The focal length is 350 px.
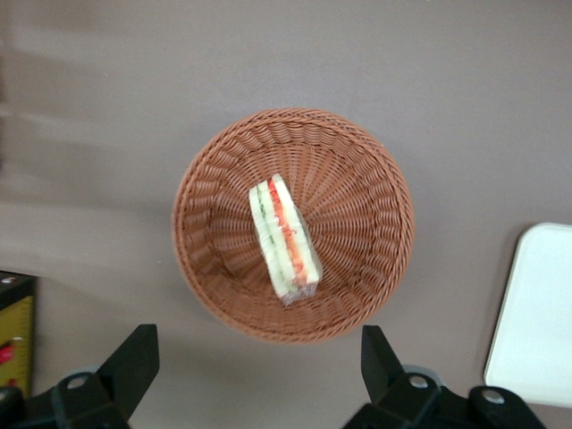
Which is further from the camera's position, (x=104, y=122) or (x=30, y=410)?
(x=104, y=122)

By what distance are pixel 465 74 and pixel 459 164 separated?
0.113m

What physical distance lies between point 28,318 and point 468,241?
0.622 m

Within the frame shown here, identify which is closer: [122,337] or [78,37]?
[78,37]

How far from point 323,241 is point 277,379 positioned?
0.742 ft

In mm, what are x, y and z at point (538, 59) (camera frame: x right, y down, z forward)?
(315, -202, 435)

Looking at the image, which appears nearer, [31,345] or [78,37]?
[78,37]

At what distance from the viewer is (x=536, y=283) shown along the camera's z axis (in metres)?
0.486

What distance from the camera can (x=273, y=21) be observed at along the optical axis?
1.407 feet

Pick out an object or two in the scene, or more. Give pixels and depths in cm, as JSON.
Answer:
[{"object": "cream tray", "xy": [537, 312], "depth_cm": 49.4}, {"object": "sandwich", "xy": [283, 238], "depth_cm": 37.5}, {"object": "round reddish-brown wicker basket", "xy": [206, 180], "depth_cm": 42.7}]

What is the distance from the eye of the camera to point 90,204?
18.56 inches

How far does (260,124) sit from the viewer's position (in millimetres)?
396

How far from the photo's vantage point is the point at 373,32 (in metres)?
0.431

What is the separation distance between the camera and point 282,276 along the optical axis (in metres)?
0.357

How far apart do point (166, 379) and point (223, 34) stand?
49.1 cm

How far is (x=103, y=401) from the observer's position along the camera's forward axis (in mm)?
95

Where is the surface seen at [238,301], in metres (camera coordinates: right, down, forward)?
(-0.067, 0.110, 0.461)

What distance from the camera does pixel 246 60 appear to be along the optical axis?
0.437 meters
